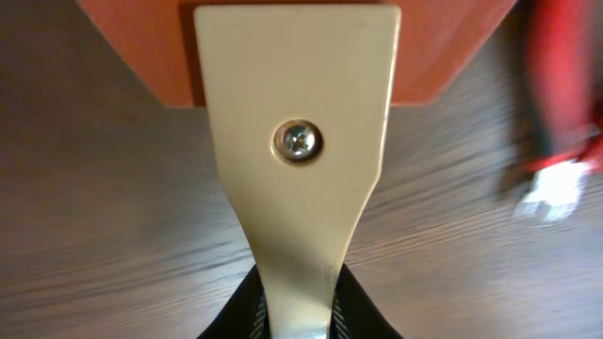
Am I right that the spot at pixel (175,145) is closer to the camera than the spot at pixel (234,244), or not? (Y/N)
Y
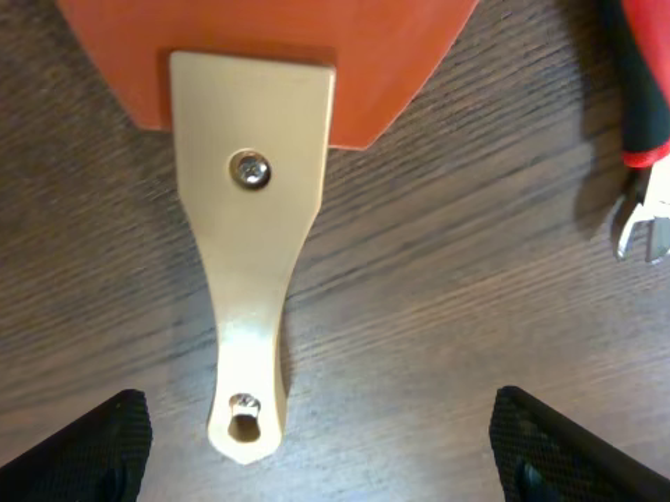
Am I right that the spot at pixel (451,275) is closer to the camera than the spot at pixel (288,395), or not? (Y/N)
Y
